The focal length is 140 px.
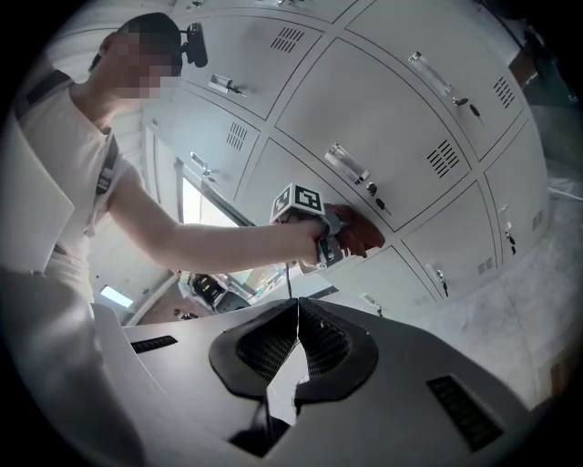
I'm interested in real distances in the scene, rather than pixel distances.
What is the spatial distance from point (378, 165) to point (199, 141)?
50.0 cm

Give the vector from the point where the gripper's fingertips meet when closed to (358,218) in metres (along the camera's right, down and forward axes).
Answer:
(0.151, -0.084, 0.179)

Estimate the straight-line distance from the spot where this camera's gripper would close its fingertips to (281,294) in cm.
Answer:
146.9

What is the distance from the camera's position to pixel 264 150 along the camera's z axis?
11.63 inches

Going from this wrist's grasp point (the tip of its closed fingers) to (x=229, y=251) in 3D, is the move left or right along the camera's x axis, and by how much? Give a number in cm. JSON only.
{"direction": "left", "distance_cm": 8.5}

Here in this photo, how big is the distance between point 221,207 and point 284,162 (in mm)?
1426

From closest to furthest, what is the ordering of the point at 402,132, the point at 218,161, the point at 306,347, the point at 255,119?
the point at 306,347
the point at 402,132
the point at 255,119
the point at 218,161

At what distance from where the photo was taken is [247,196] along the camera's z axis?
390mm

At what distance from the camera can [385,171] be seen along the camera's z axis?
0.742 ft

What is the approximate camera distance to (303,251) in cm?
22.4

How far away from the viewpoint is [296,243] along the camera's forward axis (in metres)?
0.221

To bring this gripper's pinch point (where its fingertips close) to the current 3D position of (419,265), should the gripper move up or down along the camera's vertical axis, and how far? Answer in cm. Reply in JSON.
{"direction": "down", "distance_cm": 3.8}

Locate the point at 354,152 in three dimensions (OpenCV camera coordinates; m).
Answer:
(0.119, -0.153, 0.231)

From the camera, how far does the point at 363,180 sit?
0.828ft

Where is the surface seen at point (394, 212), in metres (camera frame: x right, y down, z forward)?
(0.222, -0.044, 0.259)

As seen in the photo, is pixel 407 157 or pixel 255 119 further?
pixel 255 119

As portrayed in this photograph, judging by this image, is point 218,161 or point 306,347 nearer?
point 306,347

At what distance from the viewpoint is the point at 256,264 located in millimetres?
207

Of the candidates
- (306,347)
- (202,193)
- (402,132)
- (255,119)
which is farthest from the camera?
(202,193)

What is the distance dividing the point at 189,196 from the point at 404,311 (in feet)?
8.089

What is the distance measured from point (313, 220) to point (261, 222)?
232 millimetres

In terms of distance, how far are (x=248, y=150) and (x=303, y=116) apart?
0.160 meters

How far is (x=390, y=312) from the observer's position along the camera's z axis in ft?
1.432

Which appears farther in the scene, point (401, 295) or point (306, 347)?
point (401, 295)

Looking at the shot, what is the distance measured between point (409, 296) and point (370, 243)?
0.986ft

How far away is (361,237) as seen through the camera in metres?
0.285

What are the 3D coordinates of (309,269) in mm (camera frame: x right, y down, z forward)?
(30, 69, 249)
